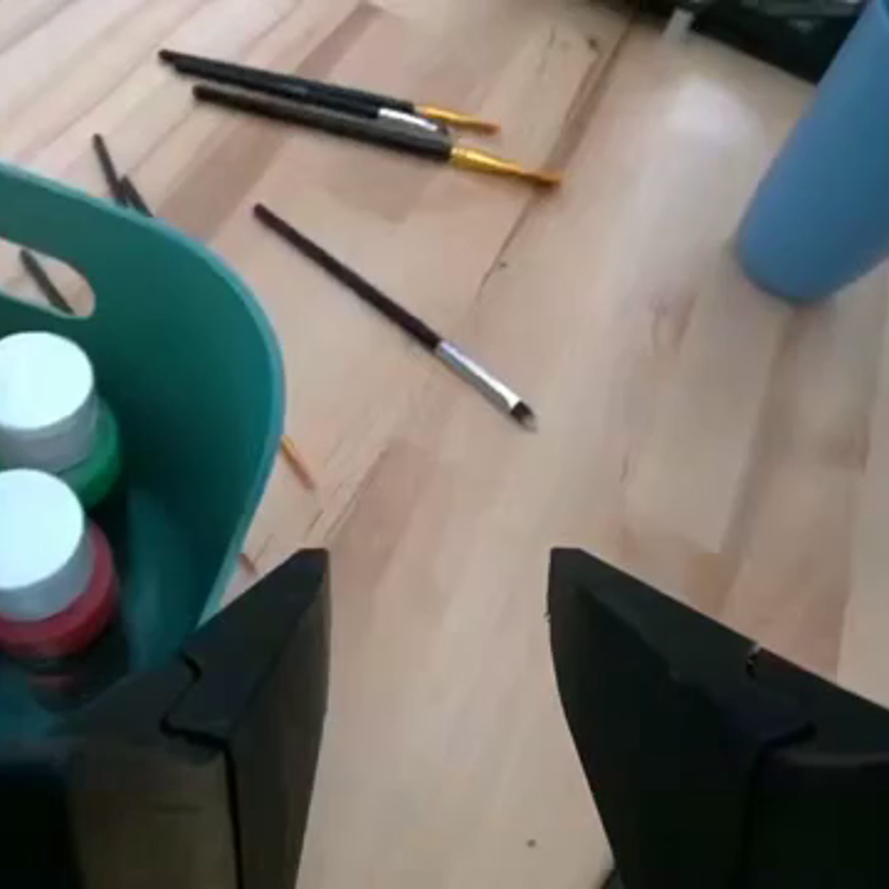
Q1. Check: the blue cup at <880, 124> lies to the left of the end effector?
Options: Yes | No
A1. No

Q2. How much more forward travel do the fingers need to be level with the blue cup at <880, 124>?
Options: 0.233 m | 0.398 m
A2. 0.233 m

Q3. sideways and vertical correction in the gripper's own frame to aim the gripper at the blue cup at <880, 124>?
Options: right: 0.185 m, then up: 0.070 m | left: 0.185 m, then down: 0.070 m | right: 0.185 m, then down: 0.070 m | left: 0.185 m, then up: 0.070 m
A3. right: 0.185 m, then up: 0.070 m

